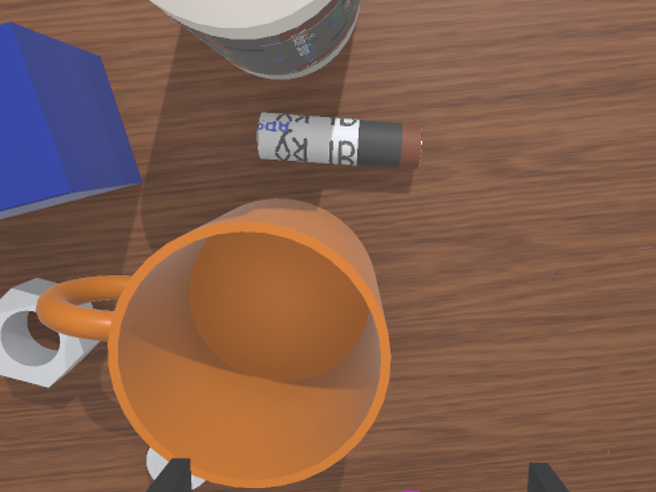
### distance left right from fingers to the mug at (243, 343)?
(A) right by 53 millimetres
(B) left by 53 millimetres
B

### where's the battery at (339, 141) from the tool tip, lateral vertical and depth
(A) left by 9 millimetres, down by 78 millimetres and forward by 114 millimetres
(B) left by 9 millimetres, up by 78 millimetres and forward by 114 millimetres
B

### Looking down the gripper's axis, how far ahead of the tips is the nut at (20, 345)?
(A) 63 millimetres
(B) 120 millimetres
B

